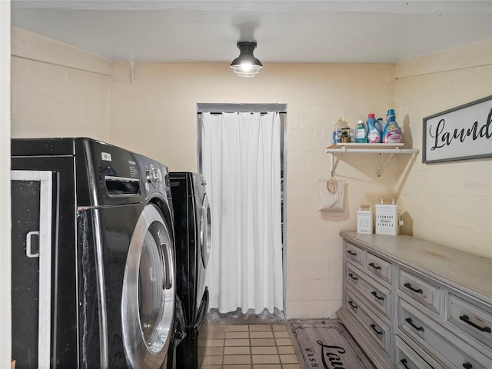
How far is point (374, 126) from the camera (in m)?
2.55
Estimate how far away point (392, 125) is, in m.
2.50
